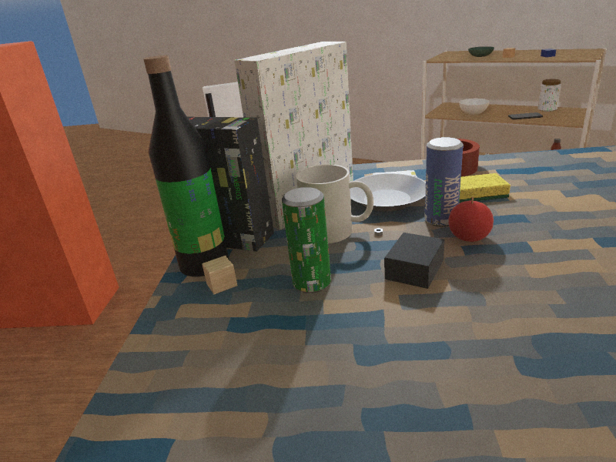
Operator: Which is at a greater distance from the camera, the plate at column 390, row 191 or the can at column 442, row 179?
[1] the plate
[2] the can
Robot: [1]
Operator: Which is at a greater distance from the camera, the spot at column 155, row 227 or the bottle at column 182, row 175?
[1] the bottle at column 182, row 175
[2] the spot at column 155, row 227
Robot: [2]
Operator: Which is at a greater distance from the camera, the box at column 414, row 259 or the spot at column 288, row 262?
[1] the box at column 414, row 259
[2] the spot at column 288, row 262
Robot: [2]
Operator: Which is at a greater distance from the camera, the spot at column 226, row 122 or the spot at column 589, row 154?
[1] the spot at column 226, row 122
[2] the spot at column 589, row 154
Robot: [2]
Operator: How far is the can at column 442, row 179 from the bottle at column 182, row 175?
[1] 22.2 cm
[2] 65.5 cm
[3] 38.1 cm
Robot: [3]
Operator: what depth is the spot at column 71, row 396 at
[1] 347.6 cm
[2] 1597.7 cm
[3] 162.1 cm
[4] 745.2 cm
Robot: [3]
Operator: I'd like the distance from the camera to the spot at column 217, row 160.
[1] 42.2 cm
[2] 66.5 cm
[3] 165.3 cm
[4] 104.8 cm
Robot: [2]
